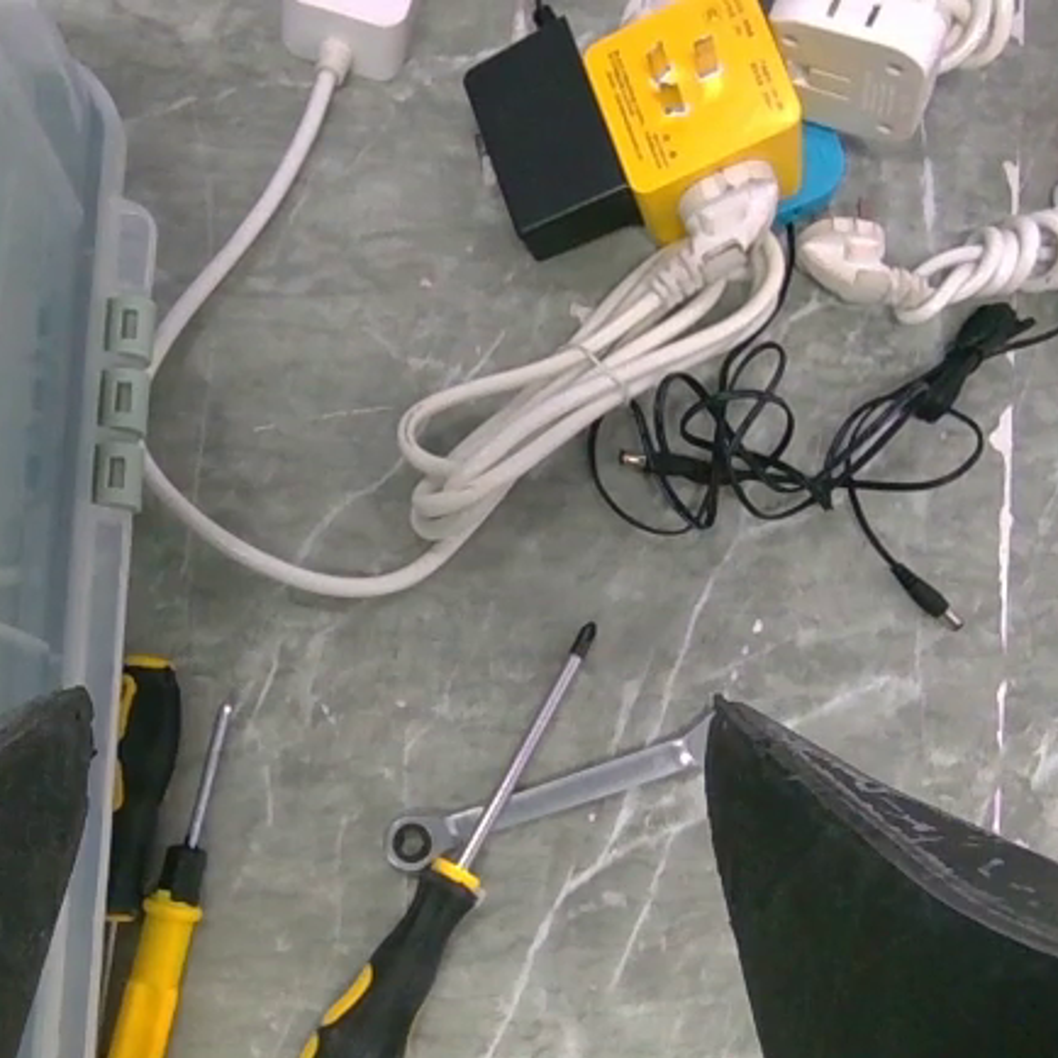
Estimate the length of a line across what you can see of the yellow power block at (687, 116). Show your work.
True size ≈ 5.9 cm
Opposite edges: (618, 144), (788, 76)
Size in pixels = √((788 − 618)² + (144 − 76)²) = 183 px
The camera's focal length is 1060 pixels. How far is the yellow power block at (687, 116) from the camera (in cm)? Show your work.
Distance = focal length × true size ÷ size in pixels = 1060 × 5.9 ÷ 183 = 34.2 cm
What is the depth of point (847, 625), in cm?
40.2
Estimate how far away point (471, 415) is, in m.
0.398
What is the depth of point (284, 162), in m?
0.401
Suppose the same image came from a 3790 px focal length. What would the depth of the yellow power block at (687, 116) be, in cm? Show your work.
Distance = focal length × true size ÷ size in pixels = 3790 × 5.9 ÷ 183 = 122.2 cm
